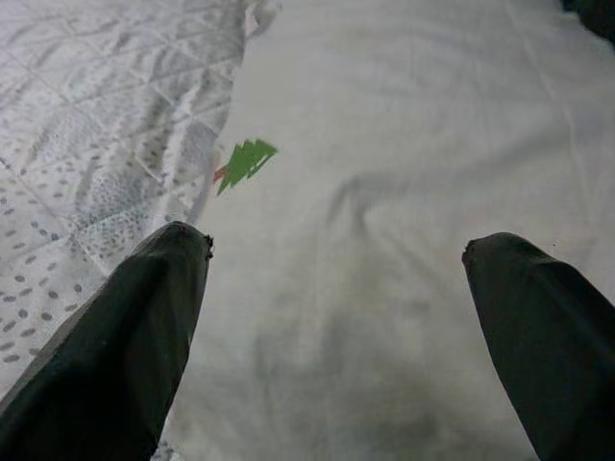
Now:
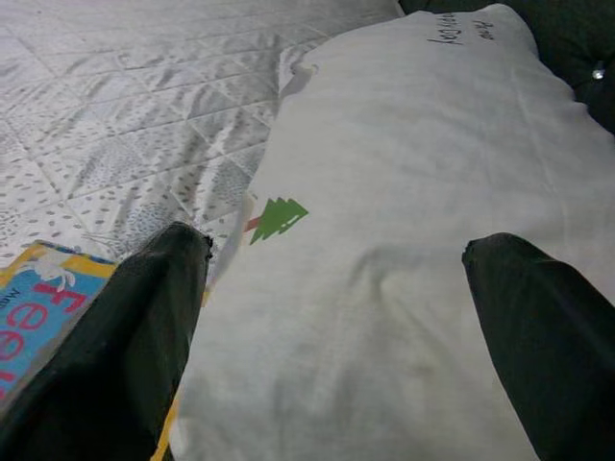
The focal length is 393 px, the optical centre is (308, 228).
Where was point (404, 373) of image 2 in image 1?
[397, 312]
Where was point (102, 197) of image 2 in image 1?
[59, 169]
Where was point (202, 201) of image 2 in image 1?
[171, 166]
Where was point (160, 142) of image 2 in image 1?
[121, 108]
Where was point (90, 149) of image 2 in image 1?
[43, 120]
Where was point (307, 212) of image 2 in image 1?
[276, 150]
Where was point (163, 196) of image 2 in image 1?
[128, 163]
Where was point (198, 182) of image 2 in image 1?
[165, 147]
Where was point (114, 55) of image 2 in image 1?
[63, 20]
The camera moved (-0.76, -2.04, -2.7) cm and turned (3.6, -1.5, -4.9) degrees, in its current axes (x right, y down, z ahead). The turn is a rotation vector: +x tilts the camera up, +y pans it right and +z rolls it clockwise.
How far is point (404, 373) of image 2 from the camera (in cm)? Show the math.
Same point in image 1: (397, 312)
Lens distortion: small
Corrected for the turn = (397, 312) rotated by (-3.6, 1.5, 4.9) degrees = (401, 347)
Shift in y = 347 - 373 = -26 px
Pixels from centre = 347 - 228 = 119 px
Depth = (focal length * move down - pixels from centre * move ahead) / shift = (393 * (-2.04) - 119 * (-2.7)) / (-26) = (-801.72 - (-321.3)) / (-26) = -480.42 / (-26) = 18.5 cm
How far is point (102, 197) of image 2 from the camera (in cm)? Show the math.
Same point in image 1: (59, 169)
Lens distortion: small
Corrected for the turn = (59, 169) rotated by (-3.6, 1.5, 4.9) degrees = (80, 175)
Shift in x = 80 - 102 = -22 px
Pixels from centre = 80 - 308 = -228 px
Depth = (focal length * move right - pixels from centre * move ahead) / shift = (393 * (-0.76) - (-228) * (-2.7)) / (-22) = (-298.68 - 615.6) / (-22) = -914.28 / (-22) = 41.6 cm
